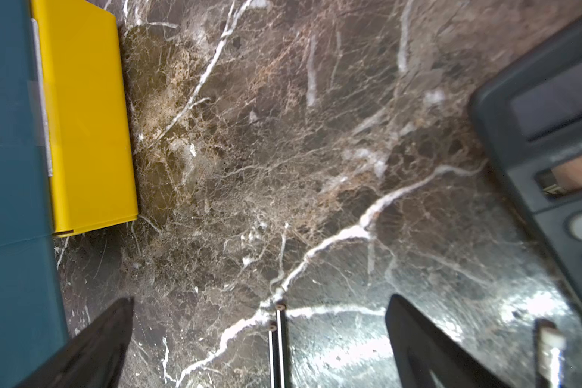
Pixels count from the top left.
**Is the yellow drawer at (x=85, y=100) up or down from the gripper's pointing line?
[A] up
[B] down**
[A]

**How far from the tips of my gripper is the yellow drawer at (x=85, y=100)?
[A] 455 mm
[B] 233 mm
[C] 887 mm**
[B]

